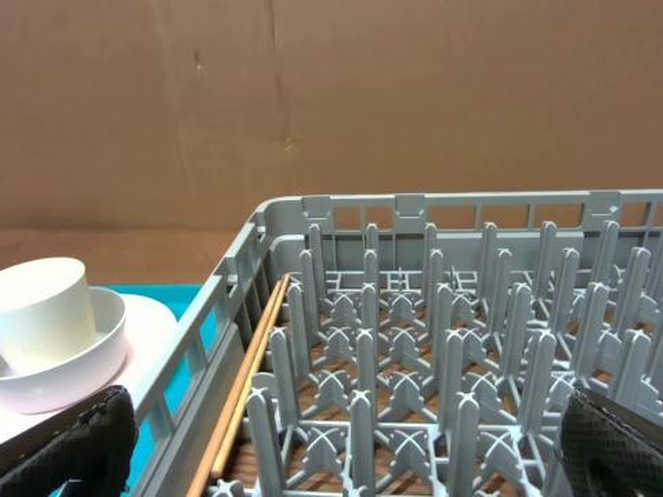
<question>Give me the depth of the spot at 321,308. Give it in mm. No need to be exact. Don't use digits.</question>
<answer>four hundred thirty-six millimetres</answer>
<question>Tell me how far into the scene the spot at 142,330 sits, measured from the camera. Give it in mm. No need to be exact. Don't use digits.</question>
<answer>four hundred eleven millimetres</answer>
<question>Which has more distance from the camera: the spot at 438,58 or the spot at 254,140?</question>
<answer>the spot at 254,140</answer>
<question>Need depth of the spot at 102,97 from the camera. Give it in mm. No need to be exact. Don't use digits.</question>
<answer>five hundred ninety-nine millimetres</answer>
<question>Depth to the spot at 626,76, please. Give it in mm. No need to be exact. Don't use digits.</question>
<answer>four hundred eighty-nine millimetres</answer>
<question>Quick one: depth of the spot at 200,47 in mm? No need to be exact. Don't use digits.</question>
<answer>five hundred forty-nine millimetres</answer>
